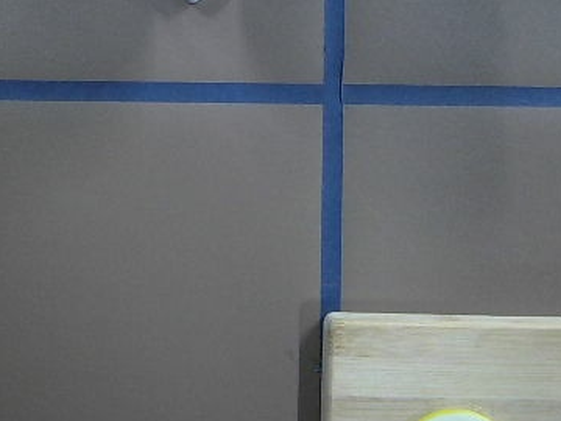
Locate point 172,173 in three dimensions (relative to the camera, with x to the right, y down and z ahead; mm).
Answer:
(-53, -18, 350)

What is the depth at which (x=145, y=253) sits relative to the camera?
1.153ft

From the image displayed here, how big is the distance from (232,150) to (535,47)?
15.6 centimetres

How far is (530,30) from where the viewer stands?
14.19 inches

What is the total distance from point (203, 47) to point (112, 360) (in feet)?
0.522

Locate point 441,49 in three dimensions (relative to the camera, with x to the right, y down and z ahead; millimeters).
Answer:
(79, -79, 358)

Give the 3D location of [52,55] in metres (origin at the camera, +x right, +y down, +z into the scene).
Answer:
(-0.111, -0.075, 0.342)

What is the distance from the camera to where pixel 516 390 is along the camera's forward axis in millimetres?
356

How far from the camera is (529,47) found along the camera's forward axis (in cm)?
36.1

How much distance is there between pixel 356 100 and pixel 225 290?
0.369 feet

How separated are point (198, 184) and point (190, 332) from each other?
7.2 cm

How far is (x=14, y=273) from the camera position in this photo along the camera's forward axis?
0.347 meters

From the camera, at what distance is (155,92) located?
34.7 centimetres

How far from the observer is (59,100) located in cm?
34.4

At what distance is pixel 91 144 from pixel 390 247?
0.506 feet

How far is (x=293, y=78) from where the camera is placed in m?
0.353

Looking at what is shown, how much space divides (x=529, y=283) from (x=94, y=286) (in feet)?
0.695

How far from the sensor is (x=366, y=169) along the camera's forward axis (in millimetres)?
358
